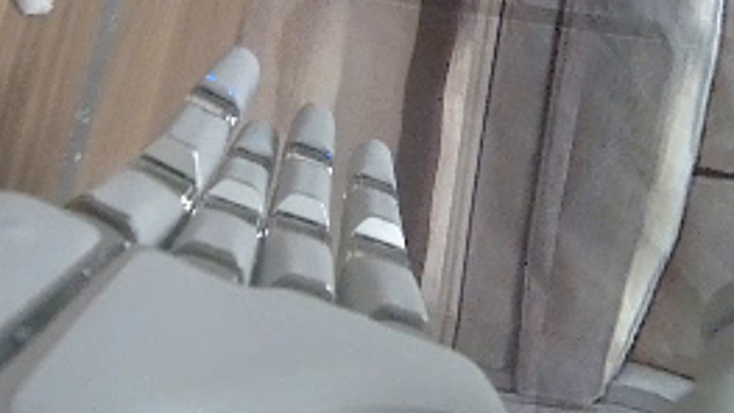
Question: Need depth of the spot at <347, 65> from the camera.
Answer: About 51.5 cm

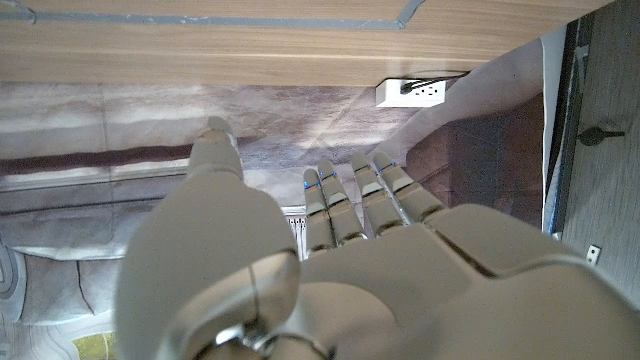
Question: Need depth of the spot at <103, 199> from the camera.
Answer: About 53.9 cm

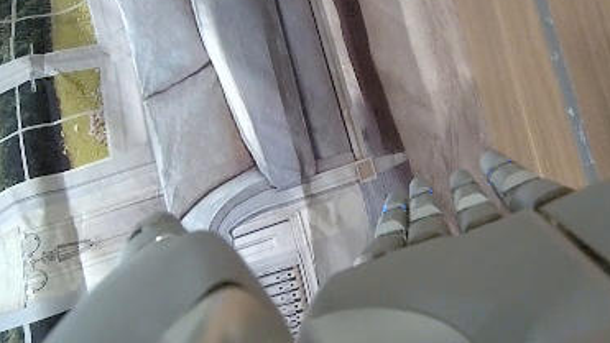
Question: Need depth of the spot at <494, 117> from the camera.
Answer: About 42.4 cm

